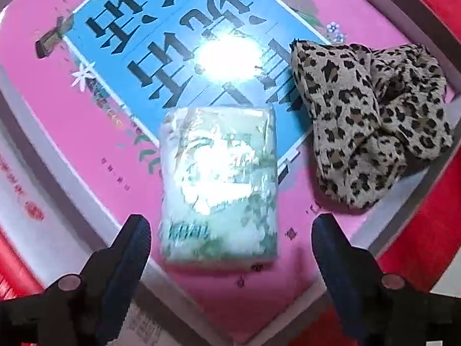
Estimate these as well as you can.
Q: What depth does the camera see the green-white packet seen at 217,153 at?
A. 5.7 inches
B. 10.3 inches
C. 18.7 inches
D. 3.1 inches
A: A. 5.7 inches
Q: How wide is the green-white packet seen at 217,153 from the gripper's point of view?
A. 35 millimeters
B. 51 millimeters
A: B. 51 millimeters
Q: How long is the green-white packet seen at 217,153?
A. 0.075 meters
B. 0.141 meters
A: A. 0.075 meters
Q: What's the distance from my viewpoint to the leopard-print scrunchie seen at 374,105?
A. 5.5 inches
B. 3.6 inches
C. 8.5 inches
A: A. 5.5 inches
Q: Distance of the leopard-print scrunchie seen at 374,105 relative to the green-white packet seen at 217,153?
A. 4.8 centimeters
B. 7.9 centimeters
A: B. 7.9 centimeters
